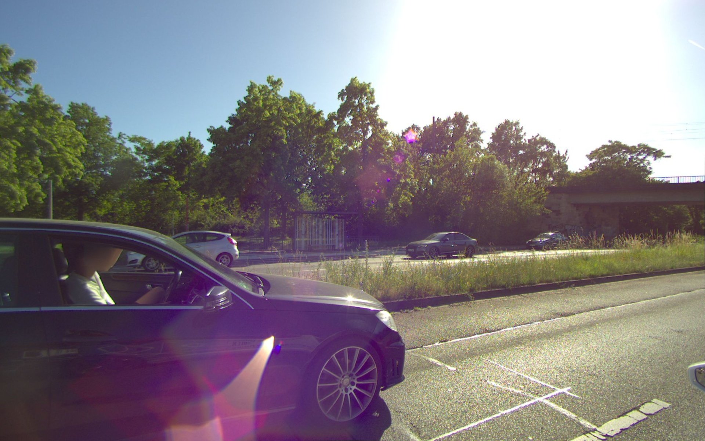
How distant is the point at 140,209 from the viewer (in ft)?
152

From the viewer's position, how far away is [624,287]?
8.92 metres

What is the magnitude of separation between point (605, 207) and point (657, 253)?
1480 inches

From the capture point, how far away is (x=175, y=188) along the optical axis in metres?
44.0

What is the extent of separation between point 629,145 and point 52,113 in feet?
247

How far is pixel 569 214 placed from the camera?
42.3m

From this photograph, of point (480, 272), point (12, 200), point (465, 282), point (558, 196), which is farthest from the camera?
point (558, 196)

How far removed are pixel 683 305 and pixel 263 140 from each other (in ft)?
74.8

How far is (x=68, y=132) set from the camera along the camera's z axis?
2108 cm

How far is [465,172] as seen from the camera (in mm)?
35594

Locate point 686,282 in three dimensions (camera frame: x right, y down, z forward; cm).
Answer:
(884, 153, 965)

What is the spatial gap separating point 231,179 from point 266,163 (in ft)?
12.4

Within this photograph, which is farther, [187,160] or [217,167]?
[187,160]

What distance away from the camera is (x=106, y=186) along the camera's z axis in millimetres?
44709

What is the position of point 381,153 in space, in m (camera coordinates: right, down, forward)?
(2.18, -5.57, 29.99)

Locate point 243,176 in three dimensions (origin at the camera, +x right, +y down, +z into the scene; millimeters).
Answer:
(-6989, -2818, 22563)

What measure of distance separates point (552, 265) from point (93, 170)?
50.2m

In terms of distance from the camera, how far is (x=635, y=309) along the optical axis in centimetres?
657

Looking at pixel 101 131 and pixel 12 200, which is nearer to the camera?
pixel 12 200

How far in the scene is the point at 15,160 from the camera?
1858cm

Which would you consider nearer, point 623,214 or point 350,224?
point 350,224

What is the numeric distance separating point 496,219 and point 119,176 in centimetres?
4540

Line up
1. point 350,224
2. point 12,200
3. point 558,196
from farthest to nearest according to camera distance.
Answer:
point 558,196
point 350,224
point 12,200
